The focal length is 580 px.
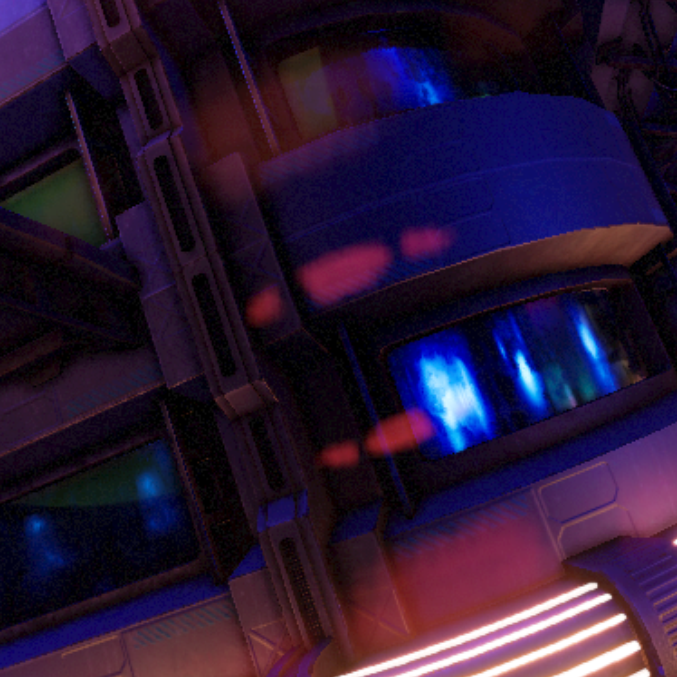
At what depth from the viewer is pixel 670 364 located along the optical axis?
5.84 metres

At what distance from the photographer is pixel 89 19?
5.20 metres

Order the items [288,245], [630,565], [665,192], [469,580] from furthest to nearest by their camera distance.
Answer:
[665,192] → [288,245] → [469,580] → [630,565]

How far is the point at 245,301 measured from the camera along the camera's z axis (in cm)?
442

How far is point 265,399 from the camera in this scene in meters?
4.23

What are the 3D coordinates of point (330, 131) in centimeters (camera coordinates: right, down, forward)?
(-5, -181, 520)

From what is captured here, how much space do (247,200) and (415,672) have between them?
342 centimetres

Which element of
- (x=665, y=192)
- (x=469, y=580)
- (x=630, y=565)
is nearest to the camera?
(x=630, y=565)

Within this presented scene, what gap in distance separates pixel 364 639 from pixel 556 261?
3.39 meters

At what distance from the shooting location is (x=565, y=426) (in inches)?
183

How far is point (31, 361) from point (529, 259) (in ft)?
13.5

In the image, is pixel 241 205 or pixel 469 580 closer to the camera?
pixel 469 580

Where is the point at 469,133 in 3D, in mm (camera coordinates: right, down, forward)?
(1068, -1641, 4670)

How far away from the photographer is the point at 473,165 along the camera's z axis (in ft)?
15.0

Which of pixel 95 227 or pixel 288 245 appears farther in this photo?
pixel 95 227

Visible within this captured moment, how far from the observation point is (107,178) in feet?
18.7

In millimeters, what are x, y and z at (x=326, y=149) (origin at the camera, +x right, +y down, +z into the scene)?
(-75, -1460, 4591)

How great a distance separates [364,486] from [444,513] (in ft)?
2.46

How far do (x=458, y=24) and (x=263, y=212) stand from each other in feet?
10.8

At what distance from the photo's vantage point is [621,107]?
32.8ft

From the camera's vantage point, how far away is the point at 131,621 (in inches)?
182

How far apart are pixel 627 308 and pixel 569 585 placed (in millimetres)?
3557

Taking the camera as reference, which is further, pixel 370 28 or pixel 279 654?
pixel 370 28
